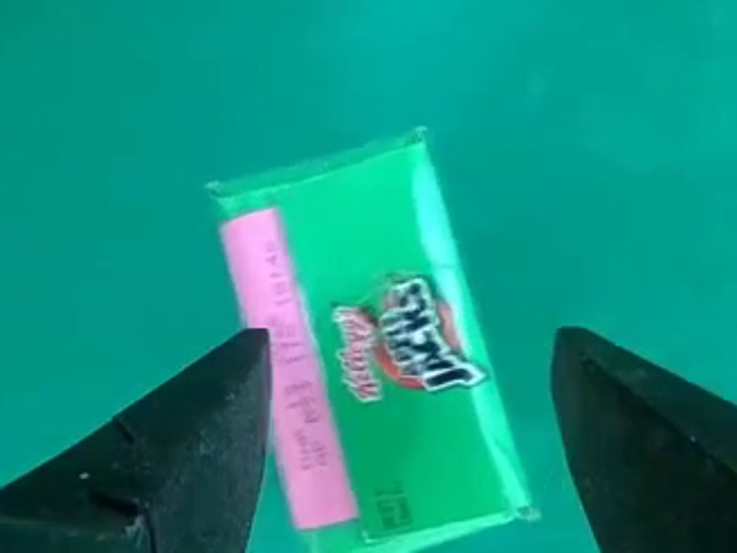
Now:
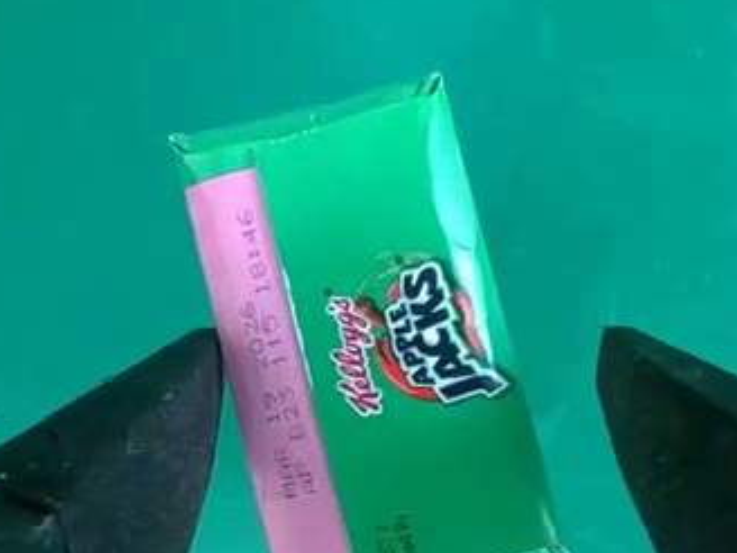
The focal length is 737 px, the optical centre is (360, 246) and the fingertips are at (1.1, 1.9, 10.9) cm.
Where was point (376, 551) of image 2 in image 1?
[377, 510]
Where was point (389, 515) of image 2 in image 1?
[387, 482]
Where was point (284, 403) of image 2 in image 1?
[301, 393]
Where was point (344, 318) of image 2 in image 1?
[348, 324]
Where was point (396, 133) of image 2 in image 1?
[388, 177]
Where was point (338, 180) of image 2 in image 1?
[349, 217]
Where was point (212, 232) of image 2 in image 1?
[241, 259]
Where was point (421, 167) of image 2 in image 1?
[408, 203]
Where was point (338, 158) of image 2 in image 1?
[342, 198]
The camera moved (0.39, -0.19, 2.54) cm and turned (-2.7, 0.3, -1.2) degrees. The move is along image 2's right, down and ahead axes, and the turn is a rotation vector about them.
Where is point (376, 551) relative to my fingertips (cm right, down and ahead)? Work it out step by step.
In image 1: (377, 510)
Lens distortion: small
Without the rotation = (377, 510) rotated by (2.7, -0.3, 1.2) degrees = (368, 472)
Disparity in y = 472 - 551 = -79 px
Pixels from centre = 472 - 246 = 226 px
Depth = (focal length * move down - pixels from centre * move ahead) / disparity = (737 * (-0.19) - 226 * 2.54) / (-79) = (-140.03 - 574.04) / (-79) = -714.07 / (-79) = 9.0 cm
Right of the camera = (x - centre x) * depth / focal length = (376 - 360) * 9.0 / 737 = 0.2 cm
Down from the camera = (y - centre y) * depth / focal length = (551 - 246) * 9.0 / 737 = 3.7 cm
Offset = (right, down, depth) - fingertips = (0.2, 3.7, 9.0) - (1.1, 1.9, 10.9) = (-0.9, 1.8, -1.9) cm
Would closing now pinch that exact spot? maybe
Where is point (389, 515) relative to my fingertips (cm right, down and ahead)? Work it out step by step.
In image 1: (387, 482)
Lens distortion: small
Without the rotation = (387, 482) rotated by (2.7, -0.3, 1.2) degrees = (378, 445)
Disparity in y = 445 - 515 = -70 px
Pixels from centre = 445 - 246 = 199 px
Depth = (focal length * move down - pixels from centre * move ahead) / disparity = (737 * (-0.19) - 199 * 2.54) / (-70) = (-140.03 - 505.46) / (-70) = -645.49 / (-70) = 9.2 cm
Right of the camera = (x - centre x) * depth / focal length = (389 - 360) * 9.2 / 737 = 0.4 cm
Down from the camera = (y - centre y) * depth / focal length = (515 - 246) * 9.2 / 737 = 3.4 cm
Offset = (right, down, depth) - fingertips = (0.4, 3.4, 9.2) - (1.1, 1.9, 10.9) = (-0.7, 1.5, -1.7) cm
Would closing now pinch that exact spot? yes
